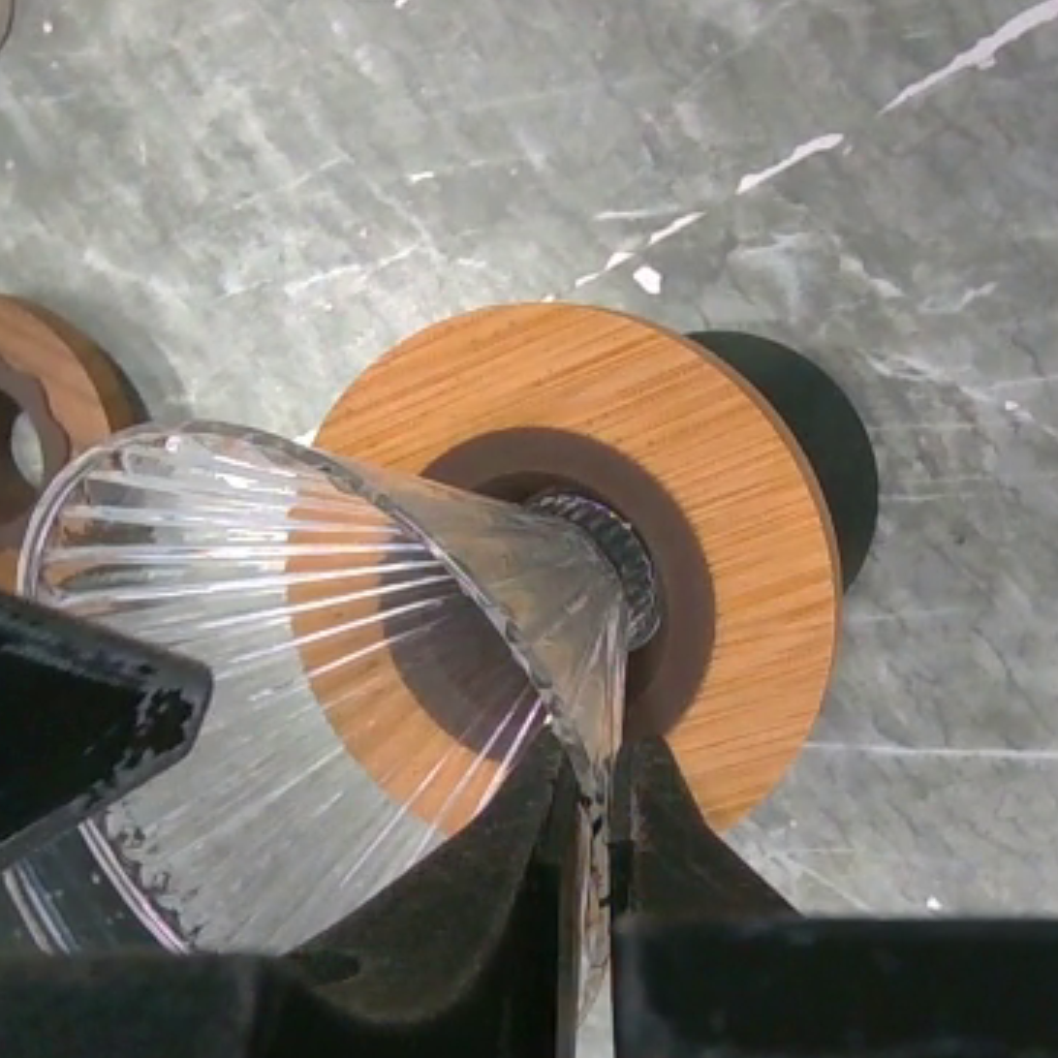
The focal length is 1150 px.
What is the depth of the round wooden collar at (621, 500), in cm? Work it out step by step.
Physical size ~ 8.8 cm
Endpoints: (437, 325), (825, 693)
Size in pixels = sqrt((825 - 437)**2 + (693 - 325)**2) = 535 px
Distance = focal length * physical size / size in pixels = 1150 * 8.8 / 535 = 18.9 cm
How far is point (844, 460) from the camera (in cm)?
30.7
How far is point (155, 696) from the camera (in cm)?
15.2
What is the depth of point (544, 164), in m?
0.321
